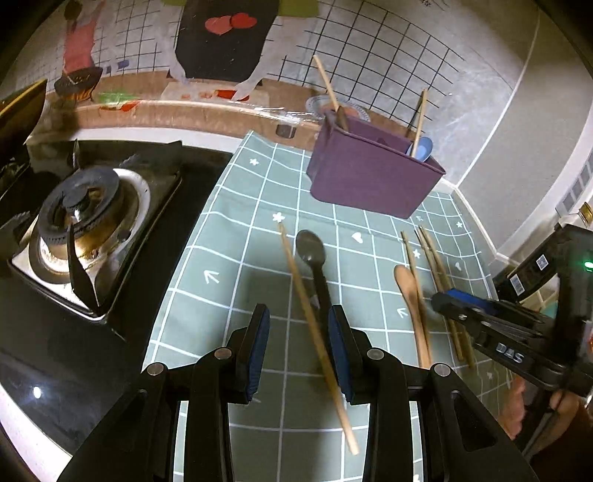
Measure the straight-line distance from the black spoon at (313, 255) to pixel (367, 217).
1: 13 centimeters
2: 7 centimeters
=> 1
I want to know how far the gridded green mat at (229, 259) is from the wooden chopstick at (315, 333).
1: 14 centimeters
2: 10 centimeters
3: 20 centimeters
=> 2
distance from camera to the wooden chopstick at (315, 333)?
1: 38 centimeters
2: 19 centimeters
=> 2
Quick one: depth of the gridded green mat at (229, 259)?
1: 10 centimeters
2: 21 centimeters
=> 2
